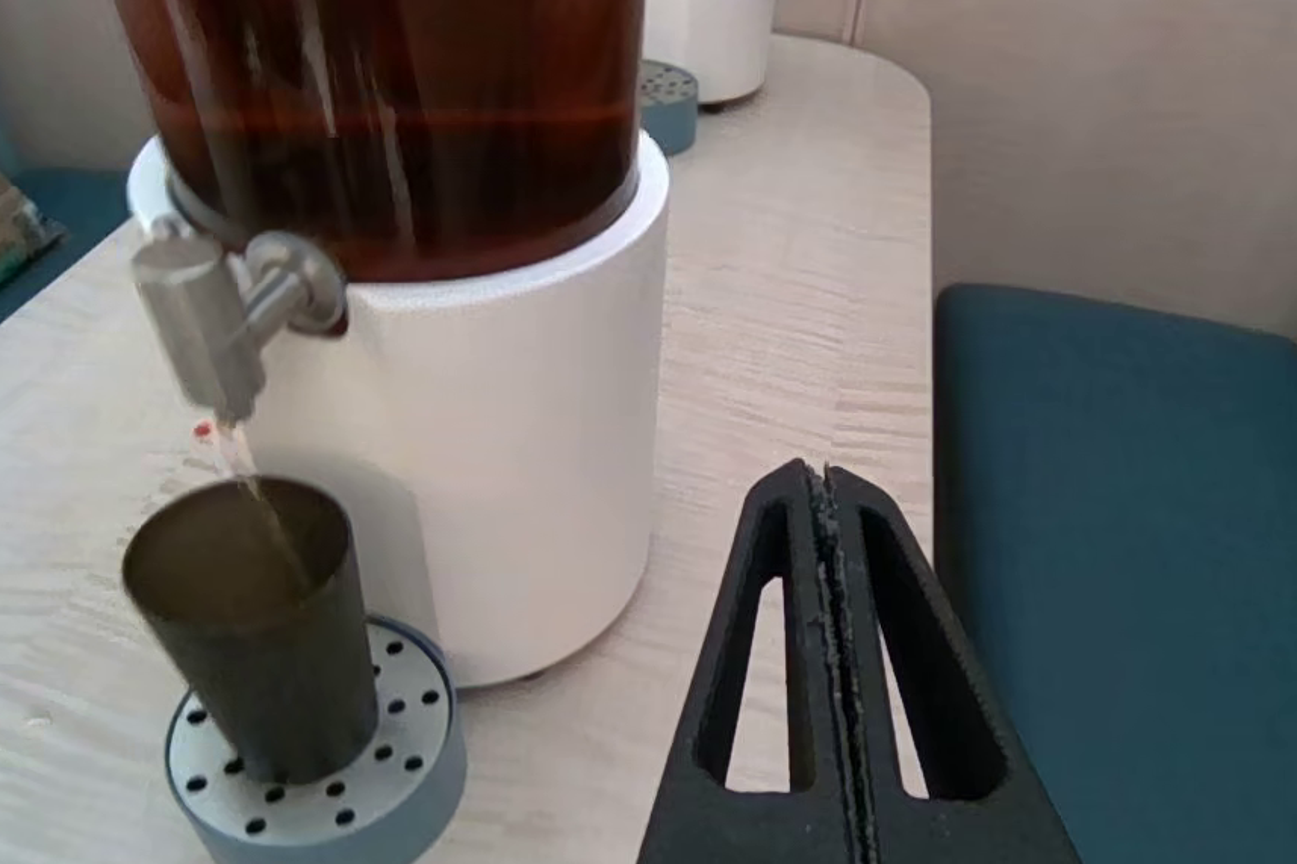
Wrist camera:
- distance camera the matte black cup
- Approx. 36.8 cm.
- distance camera the silver dispenser tap
- Approx. 29.0 cm.
- Confirm or deny: the matte black cup is wider than 10 cm. (Y/N)
- N.
- What does the matte black cup measure lengthwise?
- Approx. 12.5 cm.
